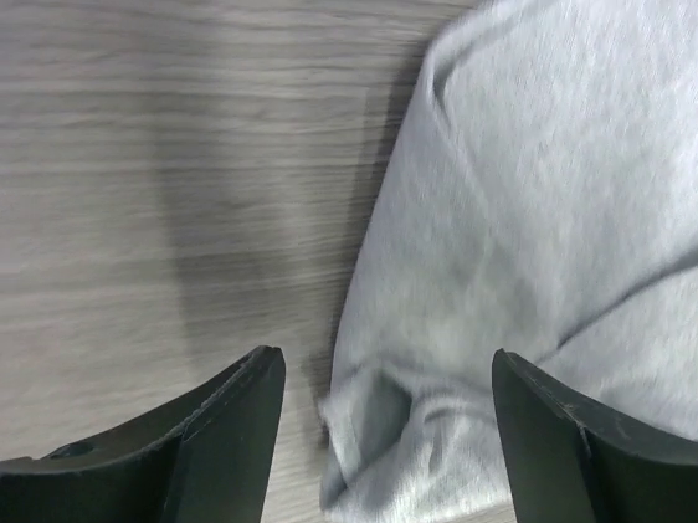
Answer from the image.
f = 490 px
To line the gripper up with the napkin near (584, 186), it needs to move 79 mm right.
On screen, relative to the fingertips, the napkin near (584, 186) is higher.
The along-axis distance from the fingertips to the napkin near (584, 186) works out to 78 mm.
